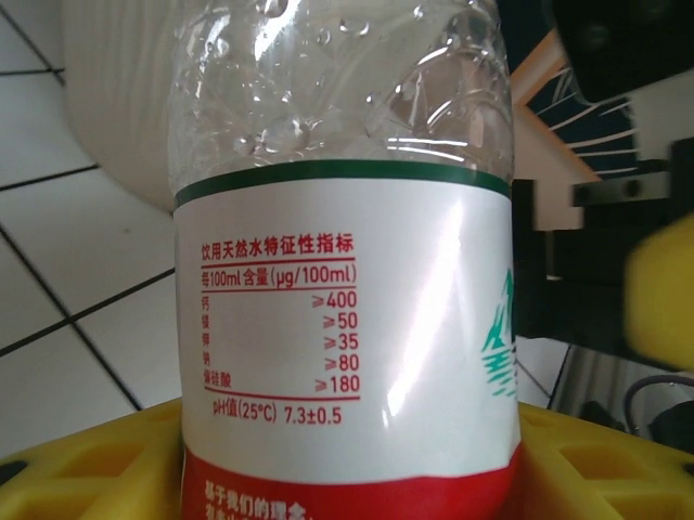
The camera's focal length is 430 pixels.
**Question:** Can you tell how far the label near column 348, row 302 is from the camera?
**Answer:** 0.052m.

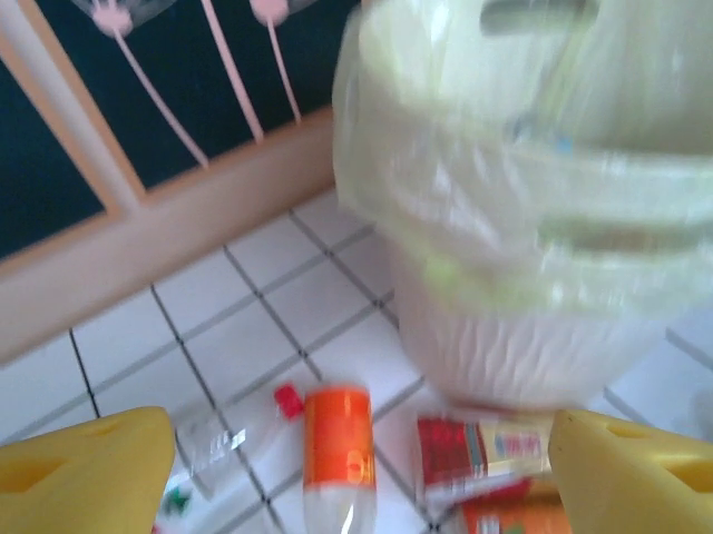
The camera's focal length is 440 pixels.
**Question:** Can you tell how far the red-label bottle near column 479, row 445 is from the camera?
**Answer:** 0.322m.

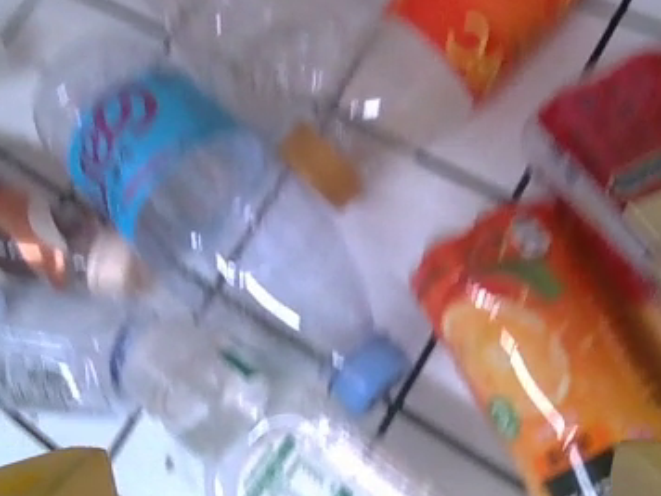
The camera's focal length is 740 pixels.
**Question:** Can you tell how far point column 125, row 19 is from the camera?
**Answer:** 0.396m.

